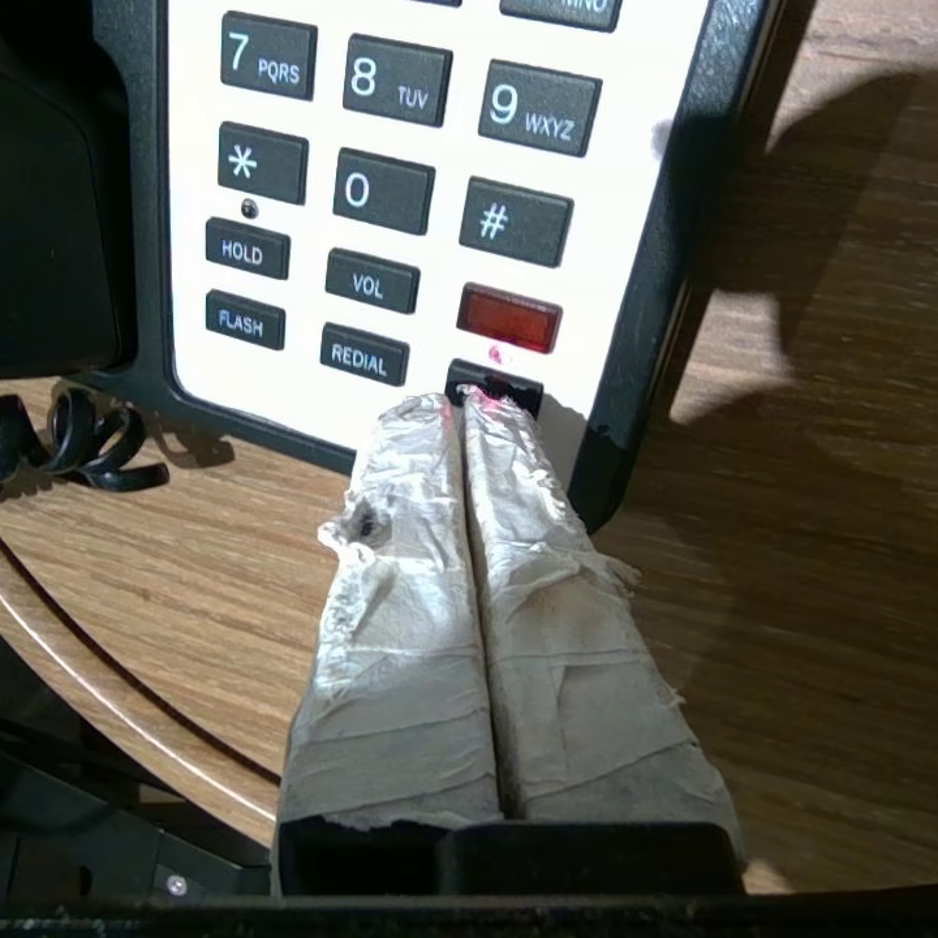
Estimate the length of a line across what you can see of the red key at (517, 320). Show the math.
Actual size ≈ 1.4 cm
Opposite edges: (460, 305), (558, 332)
Apparent size = √((558 - 460)² + (332 - 305)²) = 102 px
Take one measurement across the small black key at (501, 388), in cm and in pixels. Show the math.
Actual size ≈ 1.4 cm
Opposite edges: (447, 379), (543, 395)
Apparent size = √((543 - 447)² + (395 - 379)²) = 97 px
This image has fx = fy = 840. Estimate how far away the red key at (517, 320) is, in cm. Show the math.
Distance = focal length · actual size / apparent size = 840 · 1.4 / 102 = 11.5 cm
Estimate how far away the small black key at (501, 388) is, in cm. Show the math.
Distance = focal length · actual size / apparent size = 840 · 1.4 / 97 = 12.1 cm
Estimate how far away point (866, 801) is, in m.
0.15
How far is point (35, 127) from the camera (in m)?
0.12
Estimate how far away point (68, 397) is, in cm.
15.0
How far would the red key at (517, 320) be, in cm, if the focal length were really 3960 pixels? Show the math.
Distance = focal length · actual size / apparent size = 3960 · 1.4 / 102 = 54.4 cm
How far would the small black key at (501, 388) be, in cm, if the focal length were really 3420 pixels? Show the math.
Distance = focal length · actual size / apparent size = 3420 · 1.4 / 97 = 49.4 cm
